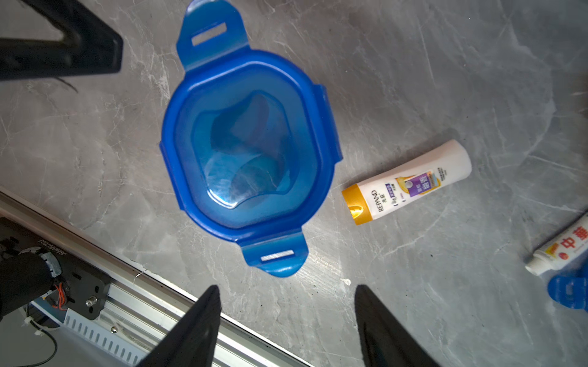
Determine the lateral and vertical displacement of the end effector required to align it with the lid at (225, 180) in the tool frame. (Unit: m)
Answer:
Slide 0.031 metres left and 0.042 metres up.
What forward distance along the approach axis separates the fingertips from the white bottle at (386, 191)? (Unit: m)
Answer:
Still 0.120 metres.
